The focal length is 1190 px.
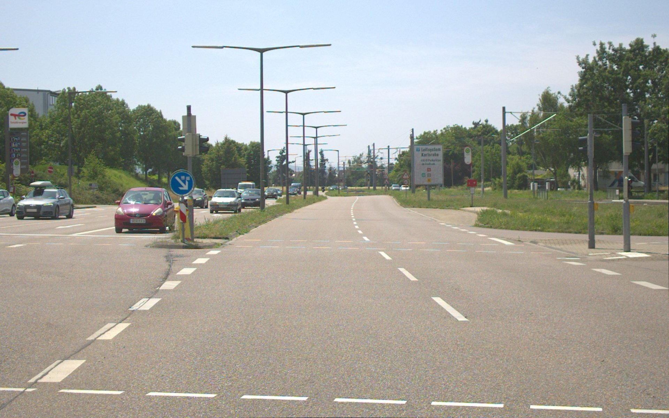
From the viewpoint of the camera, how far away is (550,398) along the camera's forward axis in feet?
28.5

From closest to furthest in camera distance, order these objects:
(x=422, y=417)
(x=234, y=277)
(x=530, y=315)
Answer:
1. (x=422, y=417)
2. (x=530, y=315)
3. (x=234, y=277)

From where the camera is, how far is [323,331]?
41.3ft

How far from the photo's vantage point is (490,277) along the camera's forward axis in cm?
2042

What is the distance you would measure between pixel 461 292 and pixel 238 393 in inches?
361

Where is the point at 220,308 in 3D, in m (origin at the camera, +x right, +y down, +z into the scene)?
(-1.42, 1.31, 15.21)

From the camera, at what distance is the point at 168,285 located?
18.6m

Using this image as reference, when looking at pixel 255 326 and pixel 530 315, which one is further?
pixel 530 315

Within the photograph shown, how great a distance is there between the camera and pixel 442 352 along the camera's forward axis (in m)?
11.0

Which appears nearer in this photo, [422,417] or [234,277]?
[422,417]

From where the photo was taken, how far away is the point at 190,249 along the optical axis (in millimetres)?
28611

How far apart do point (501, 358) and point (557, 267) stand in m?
12.6

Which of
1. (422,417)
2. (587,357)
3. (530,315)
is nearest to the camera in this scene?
(422,417)

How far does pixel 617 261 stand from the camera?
2591cm

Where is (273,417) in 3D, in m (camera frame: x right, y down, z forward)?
(-0.39, 1.40, 7.89)

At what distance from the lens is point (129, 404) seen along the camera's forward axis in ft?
27.6

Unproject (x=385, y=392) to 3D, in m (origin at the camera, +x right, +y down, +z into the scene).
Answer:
(0.40, 1.39, 8.91)

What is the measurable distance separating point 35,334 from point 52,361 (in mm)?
2008

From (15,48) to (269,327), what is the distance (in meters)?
53.6

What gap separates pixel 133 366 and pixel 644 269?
14.6 metres

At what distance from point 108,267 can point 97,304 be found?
6589 millimetres

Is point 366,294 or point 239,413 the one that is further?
point 366,294

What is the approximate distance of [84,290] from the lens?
57.4ft
